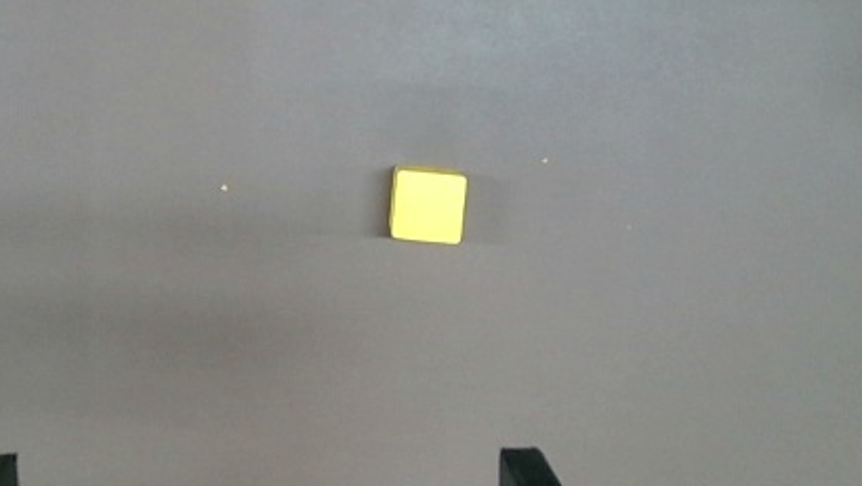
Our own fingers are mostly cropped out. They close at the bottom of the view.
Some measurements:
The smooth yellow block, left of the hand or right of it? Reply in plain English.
Measured against the claw, the smooth yellow block lies right.
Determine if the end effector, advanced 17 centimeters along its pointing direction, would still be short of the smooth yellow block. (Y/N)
Y.
